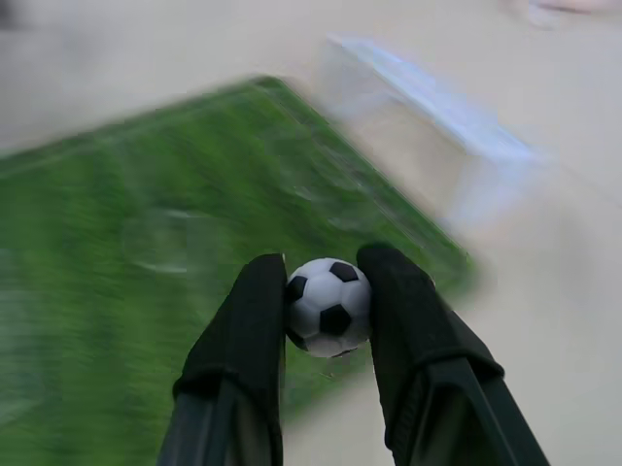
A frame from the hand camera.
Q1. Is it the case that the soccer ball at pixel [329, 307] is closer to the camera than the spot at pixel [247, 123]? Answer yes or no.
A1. yes

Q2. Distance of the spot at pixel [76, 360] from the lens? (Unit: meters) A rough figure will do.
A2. 0.16 meters

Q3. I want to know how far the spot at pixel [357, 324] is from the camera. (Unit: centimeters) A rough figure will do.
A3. 8 centimeters

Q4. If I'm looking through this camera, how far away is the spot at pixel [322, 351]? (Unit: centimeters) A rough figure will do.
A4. 8 centimeters

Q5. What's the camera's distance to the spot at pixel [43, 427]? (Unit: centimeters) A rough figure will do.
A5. 14 centimeters

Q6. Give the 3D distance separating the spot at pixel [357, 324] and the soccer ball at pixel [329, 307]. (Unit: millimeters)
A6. 7 millimeters

